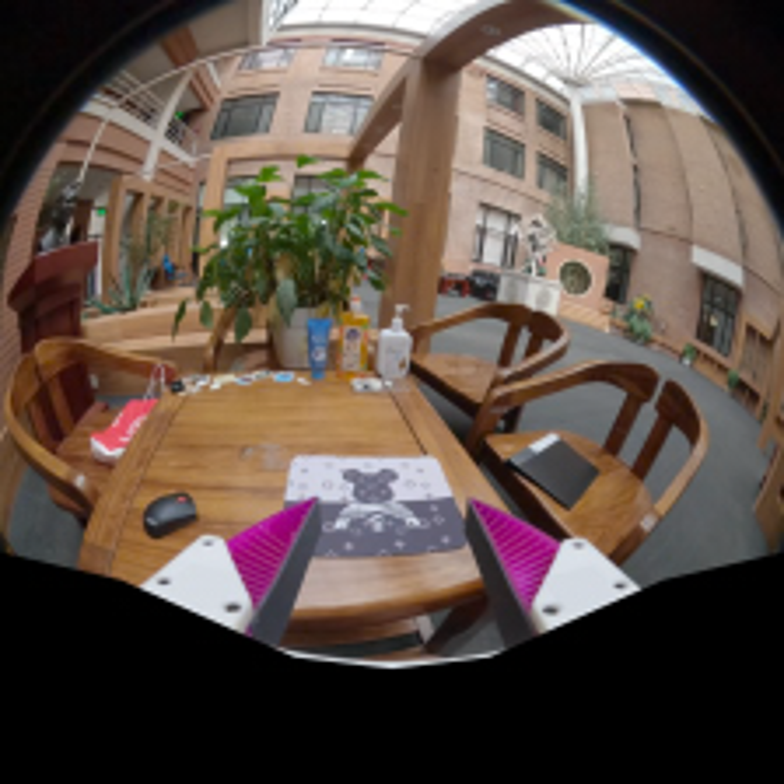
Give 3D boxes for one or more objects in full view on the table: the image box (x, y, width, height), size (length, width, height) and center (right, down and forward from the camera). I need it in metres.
- black computer mouse: [144, 494, 52, 45]; [0.091, 0.048, 0.033]; [-0.309, 0.173, 0.311] m

